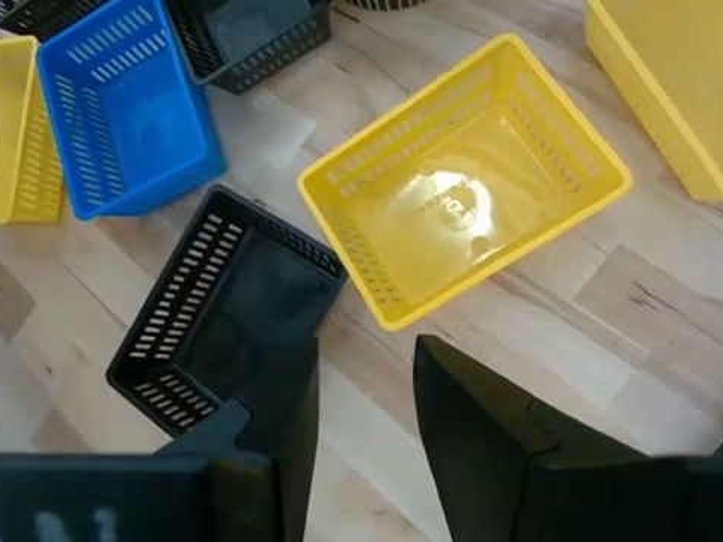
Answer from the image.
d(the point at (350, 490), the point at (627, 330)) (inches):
8.0
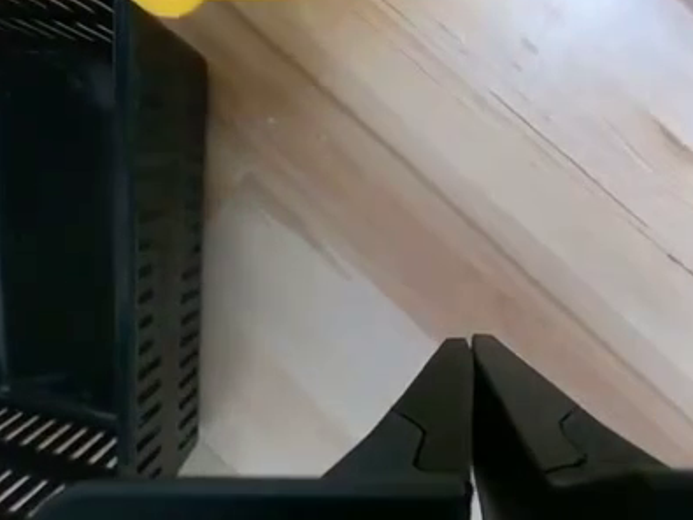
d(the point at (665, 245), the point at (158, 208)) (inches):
5.2
